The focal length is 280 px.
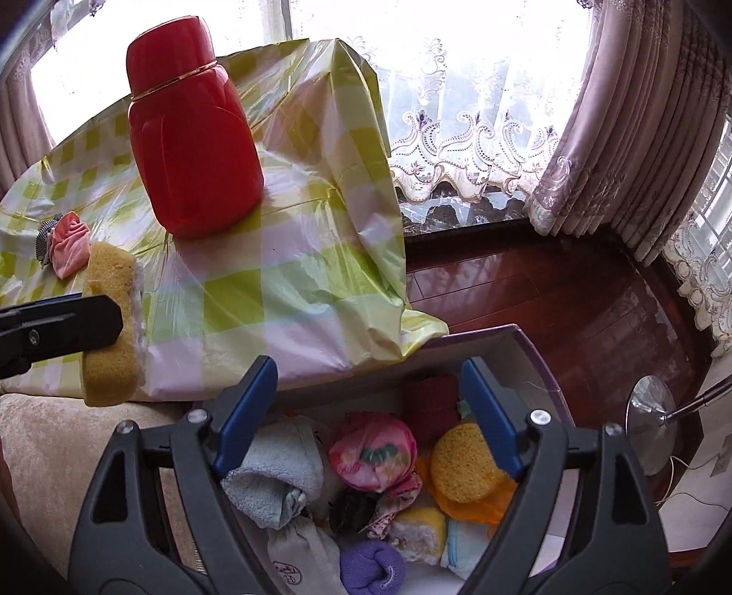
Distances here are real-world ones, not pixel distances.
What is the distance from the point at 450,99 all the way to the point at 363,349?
80.6 centimetres

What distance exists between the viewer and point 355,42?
487 millimetres

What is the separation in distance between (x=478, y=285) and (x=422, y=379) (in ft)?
2.544

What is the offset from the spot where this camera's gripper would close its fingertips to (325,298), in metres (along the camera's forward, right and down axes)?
(0.082, -0.035, -0.026)

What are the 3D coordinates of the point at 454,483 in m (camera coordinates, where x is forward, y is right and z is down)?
(0.202, 0.077, 0.181)

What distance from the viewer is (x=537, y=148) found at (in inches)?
35.07

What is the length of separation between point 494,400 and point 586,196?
1175 millimetres

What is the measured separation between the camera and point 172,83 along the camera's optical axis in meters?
0.143

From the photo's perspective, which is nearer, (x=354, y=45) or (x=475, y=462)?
(x=475, y=462)

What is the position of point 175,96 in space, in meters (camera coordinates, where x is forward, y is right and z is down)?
(0.151, -0.160, -0.155)

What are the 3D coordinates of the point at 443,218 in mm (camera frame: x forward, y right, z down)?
(1062, 286, -260)

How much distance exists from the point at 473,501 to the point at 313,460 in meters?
0.147

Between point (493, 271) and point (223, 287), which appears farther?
point (493, 271)

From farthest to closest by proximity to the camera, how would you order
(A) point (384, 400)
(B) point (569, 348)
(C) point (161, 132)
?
(B) point (569, 348)
(A) point (384, 400)
(C) point (161, 132)

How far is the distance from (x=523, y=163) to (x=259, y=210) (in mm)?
1067

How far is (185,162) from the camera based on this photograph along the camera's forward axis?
0.593 feet

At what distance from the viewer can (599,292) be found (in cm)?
97.2

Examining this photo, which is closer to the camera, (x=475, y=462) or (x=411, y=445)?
(x=475, y=462)

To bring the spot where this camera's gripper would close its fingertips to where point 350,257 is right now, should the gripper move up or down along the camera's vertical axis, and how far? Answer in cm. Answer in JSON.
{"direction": "up", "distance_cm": 5.9}

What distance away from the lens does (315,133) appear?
0.976 feet

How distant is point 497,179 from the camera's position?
1.013 m

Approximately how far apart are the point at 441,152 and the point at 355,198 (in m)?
0.763

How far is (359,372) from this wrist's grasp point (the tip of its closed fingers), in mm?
65

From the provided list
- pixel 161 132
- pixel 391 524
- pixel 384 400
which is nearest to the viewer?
pixel 161 132

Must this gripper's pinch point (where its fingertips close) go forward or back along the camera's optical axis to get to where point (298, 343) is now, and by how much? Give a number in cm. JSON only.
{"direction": "forward", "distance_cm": 6.4}

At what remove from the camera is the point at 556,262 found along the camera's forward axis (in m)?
1.057

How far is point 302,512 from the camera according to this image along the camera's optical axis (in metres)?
0.185
